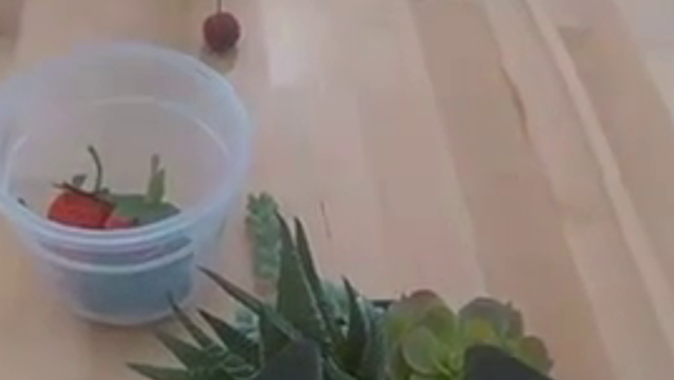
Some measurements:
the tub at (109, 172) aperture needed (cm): 10.7
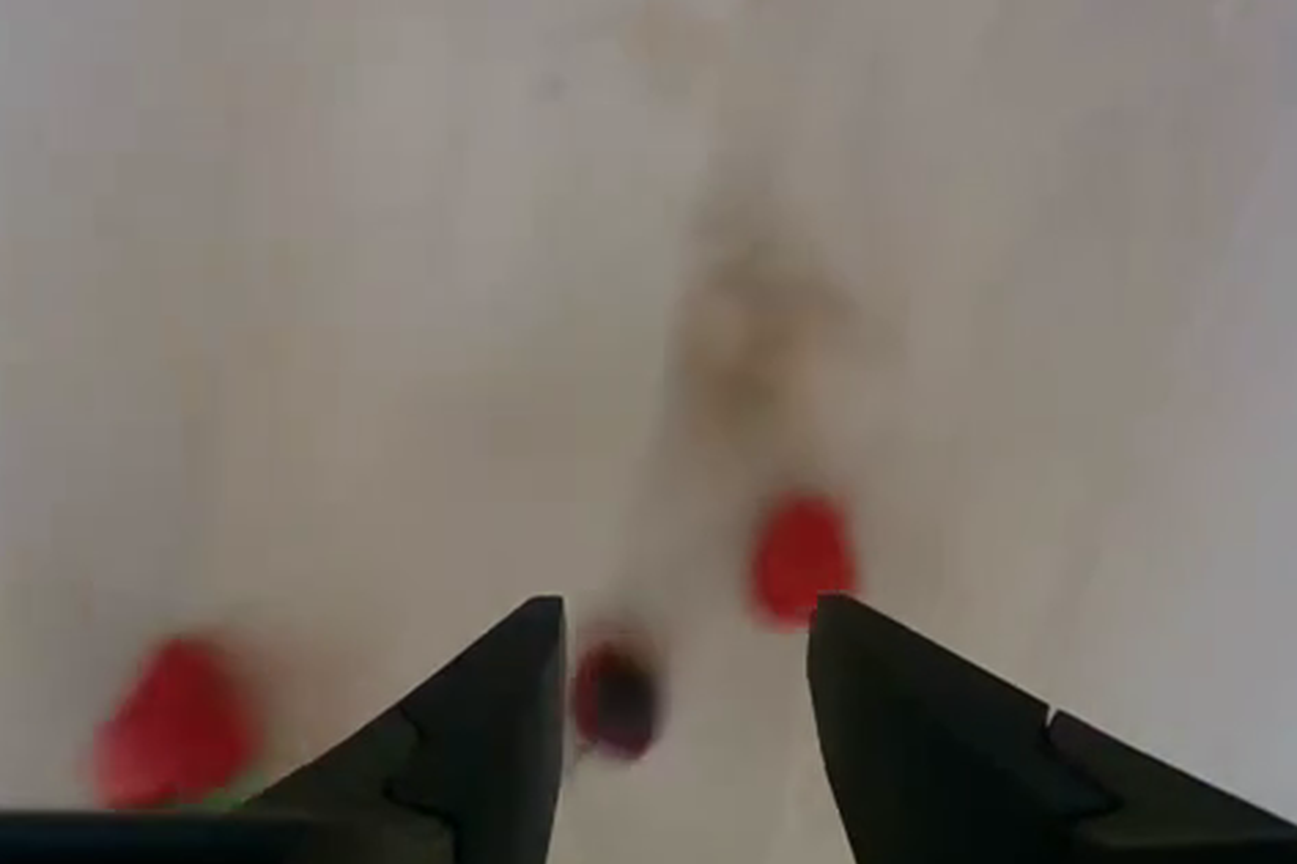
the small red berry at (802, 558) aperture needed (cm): 2.4
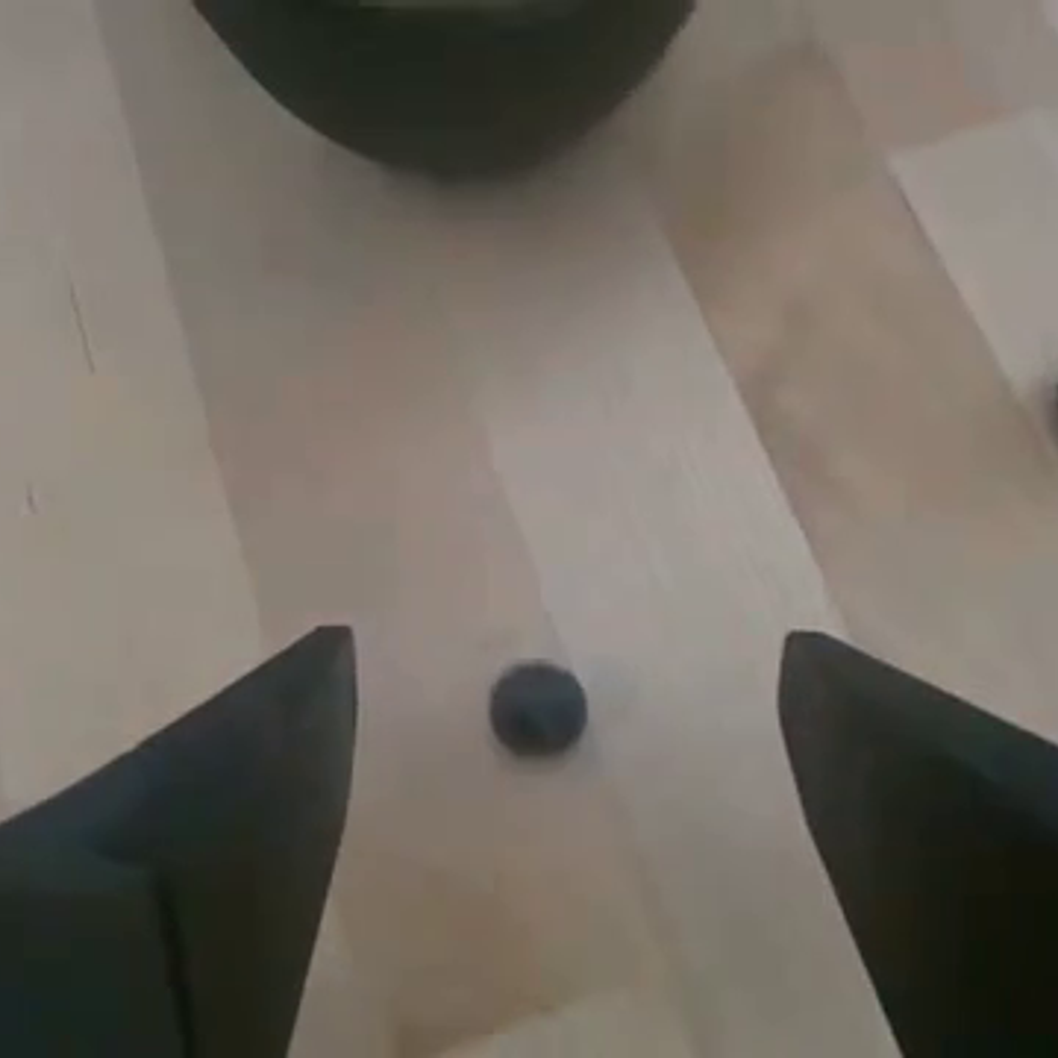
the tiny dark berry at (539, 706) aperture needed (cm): 1.6
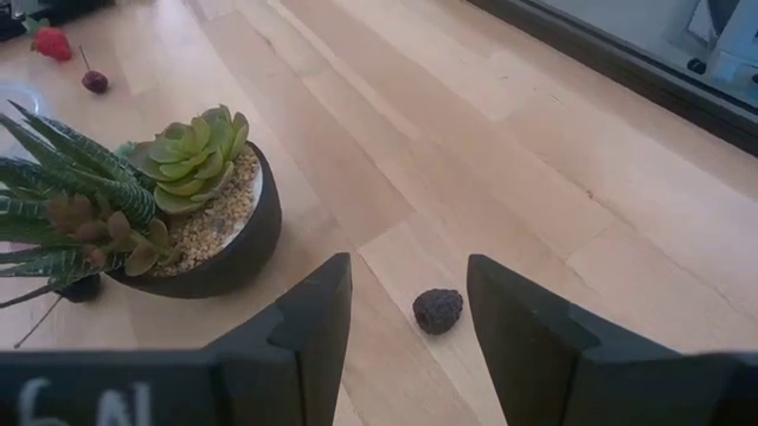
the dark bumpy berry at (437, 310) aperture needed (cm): 2.8
